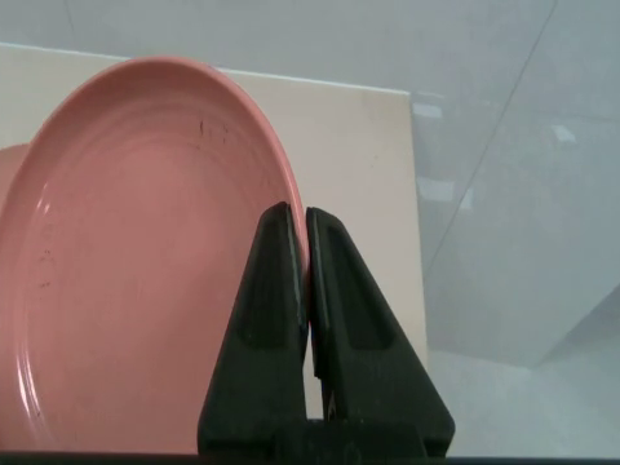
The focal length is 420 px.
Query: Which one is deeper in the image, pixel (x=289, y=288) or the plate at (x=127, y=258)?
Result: The plate at (x=127, y=258) is the farther one.
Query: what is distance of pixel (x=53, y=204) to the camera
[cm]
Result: Roughly 17.4 cm.
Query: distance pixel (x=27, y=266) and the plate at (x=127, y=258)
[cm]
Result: Straight line: 5.4 cm.
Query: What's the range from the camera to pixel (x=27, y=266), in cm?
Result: Its depth is about 17.6 cm.
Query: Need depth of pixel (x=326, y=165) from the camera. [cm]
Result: Roughly 64.1 cm from the viewpoint.
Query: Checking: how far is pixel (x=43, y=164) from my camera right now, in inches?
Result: Close to 6.7 in.
